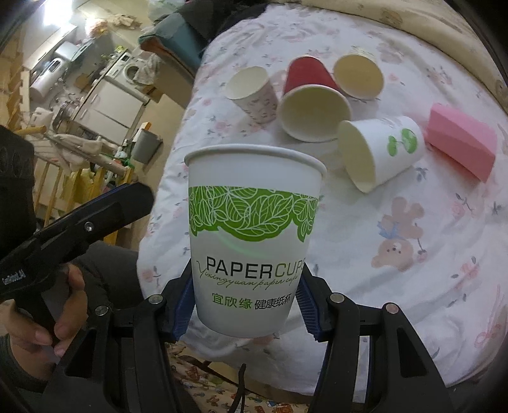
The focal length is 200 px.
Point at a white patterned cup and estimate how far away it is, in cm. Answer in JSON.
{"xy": [251, 221], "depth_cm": 7.0}
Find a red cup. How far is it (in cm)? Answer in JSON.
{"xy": [305, 69], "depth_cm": 18.6}
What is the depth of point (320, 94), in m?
0.165
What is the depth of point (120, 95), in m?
1.813
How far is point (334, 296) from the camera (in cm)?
7.6
